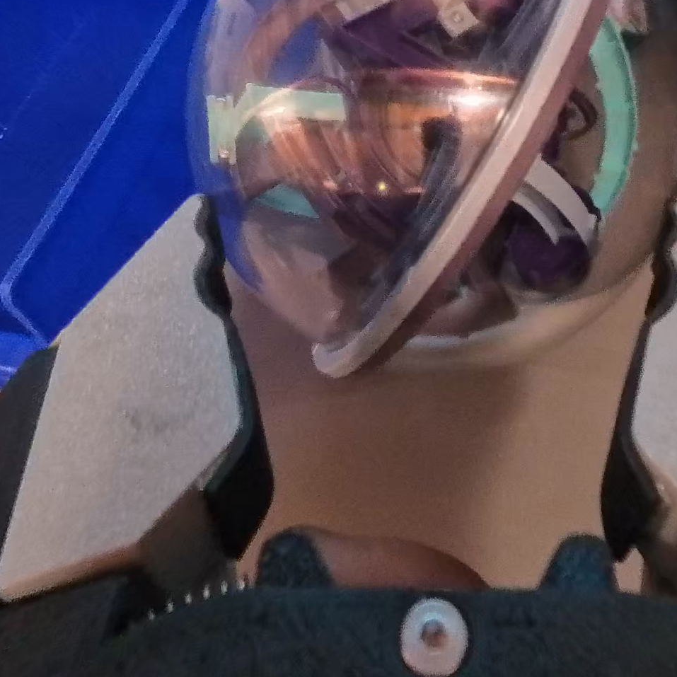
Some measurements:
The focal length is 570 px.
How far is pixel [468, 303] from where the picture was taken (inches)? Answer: About 4.6 inches
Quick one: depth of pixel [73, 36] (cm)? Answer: About 40.2 centimetres
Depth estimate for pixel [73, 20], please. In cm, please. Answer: About 40.0 centimetres
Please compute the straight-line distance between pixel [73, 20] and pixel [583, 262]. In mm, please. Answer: About 424 millimetres
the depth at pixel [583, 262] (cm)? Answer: About 11.0 centimetres
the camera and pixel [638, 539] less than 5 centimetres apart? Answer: No
